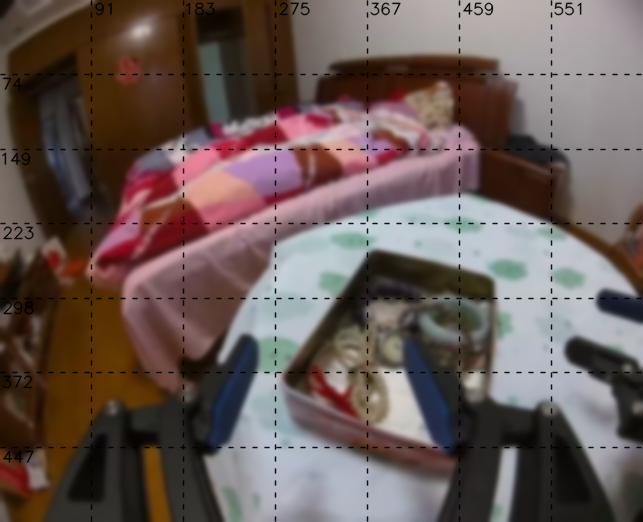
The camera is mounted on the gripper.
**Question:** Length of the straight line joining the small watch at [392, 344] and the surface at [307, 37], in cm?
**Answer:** Roughly 366.6 centimetres

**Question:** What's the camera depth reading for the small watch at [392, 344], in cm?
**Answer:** Roughly 24.1 centimetres

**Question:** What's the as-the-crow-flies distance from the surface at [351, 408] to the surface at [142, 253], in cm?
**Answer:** Roughly 75.0 centimetres

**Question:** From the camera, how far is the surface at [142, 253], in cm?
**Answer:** Roughly 68.7 centimetres

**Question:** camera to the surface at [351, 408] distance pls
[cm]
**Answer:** Roughly 19.4 centimetres

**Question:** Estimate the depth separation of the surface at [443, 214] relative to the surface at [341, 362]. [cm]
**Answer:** Roughly 20.2 centimetres

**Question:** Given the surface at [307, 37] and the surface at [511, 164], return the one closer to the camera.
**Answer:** The surface at [511, 164]

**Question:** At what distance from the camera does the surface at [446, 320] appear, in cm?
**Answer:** Roughly 26.5 centimetres

